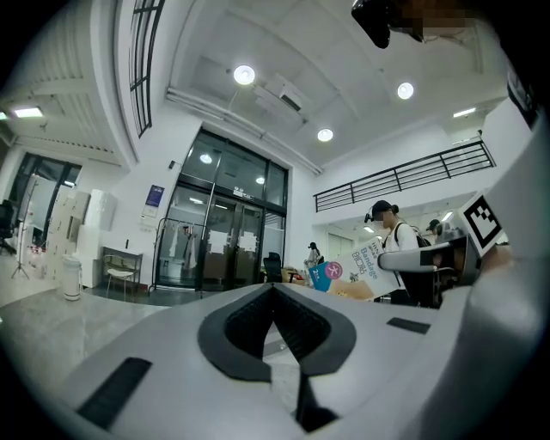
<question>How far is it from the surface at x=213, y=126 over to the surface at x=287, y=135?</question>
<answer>About 270.5 centimetres</answer>
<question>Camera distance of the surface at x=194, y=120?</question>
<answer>About 266.0 centimetres</answer>
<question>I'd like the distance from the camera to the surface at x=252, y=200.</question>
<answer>About 364.7 centimetres</answer>
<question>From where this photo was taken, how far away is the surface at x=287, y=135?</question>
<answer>About 440.8 centimetres</answer>
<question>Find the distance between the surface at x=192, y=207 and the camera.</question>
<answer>About 274.8 centimetres</answer>
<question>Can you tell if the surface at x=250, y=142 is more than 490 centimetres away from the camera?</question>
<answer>No</answer>
